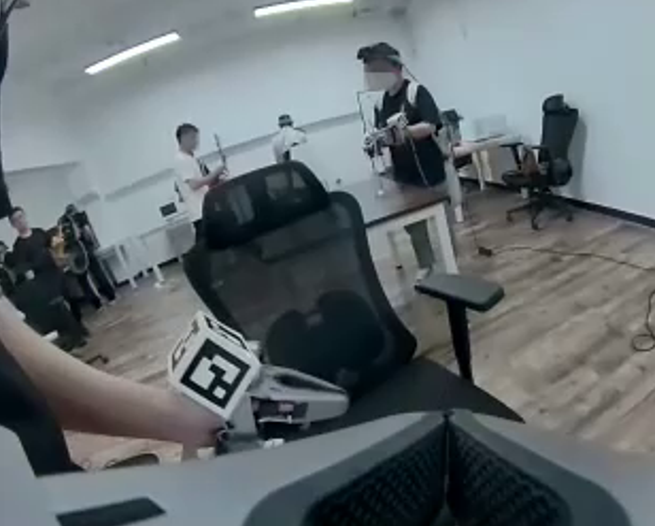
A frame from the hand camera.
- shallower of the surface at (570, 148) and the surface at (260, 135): the surface at (570, 148)
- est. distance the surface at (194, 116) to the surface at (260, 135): 1.07 meters
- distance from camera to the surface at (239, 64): 4.78 meters
